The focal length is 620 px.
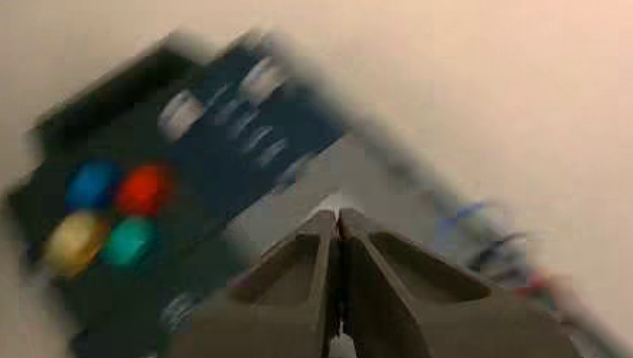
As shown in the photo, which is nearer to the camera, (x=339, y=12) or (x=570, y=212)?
(x=570, y=212)

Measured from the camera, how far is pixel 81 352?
0.330m

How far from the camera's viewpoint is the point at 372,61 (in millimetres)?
456

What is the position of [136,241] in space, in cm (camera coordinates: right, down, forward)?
(-10.4, 3.6, 35.6)

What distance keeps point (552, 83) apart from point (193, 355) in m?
0.407

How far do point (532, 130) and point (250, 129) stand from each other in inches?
7.37

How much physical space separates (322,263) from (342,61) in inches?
14.52

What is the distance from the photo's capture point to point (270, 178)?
378 mm

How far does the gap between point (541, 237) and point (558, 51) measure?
15.5 centimetres

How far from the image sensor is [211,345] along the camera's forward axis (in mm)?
78

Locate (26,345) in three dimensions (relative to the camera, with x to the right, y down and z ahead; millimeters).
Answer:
(-195, 112, 415)

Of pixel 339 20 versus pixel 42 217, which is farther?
pixel 339 20

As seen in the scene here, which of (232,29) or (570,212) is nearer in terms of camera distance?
(570,212)

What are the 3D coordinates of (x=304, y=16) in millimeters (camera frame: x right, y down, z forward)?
(-9, -134, 495)

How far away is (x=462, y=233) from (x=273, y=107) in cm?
14.5

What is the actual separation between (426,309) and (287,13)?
44.4 cm

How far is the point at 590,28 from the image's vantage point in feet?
1.492

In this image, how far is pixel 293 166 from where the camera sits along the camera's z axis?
38.3 centimetres

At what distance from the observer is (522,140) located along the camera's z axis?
0.406 m

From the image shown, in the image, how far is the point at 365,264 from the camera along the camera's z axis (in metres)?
0.110

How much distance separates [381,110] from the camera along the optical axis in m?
0.430
